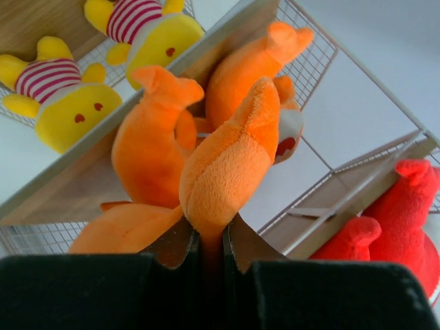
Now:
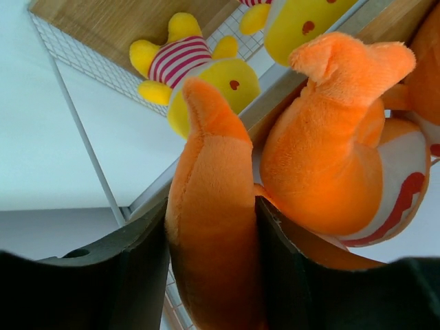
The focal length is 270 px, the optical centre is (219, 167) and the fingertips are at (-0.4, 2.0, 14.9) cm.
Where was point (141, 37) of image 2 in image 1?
[6, 52]
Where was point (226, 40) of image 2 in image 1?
[94, 67]
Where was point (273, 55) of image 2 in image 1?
[133, 85]
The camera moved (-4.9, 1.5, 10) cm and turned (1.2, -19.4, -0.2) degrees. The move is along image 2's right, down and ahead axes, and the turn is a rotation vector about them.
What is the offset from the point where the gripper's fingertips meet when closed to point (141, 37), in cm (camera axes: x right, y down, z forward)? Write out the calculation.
Match in image 1: (6, 52)
Lens distortion: small
Corrected for the turn = (6, 52) rotated by (-1.2, 19.4, 0.2) degrees = (128, 77)
Disparity in y = 77 − 37 = 40 px
Pixels from centre = 77 − 167 = -90 px
Depth = (focal length × move down − pixels from centre × move ahead) / disparity = (270 × 1.5 − (-90) × 10) / 40 = (405 − (-900)) / 40 = 1305 / 40 = 32.6 cm
Right of the camera ≈ -9.6 cm
Down from the camera ≈ -15.8 cm
From the fingertips = (right, down, depth) − fingertips = (-9.6, -15.8, 32.6) − (-0.4, 2.0, 14.9) = (-9.2, -17.8, 17.7) cm
Would closing now pinch that exact spot? no
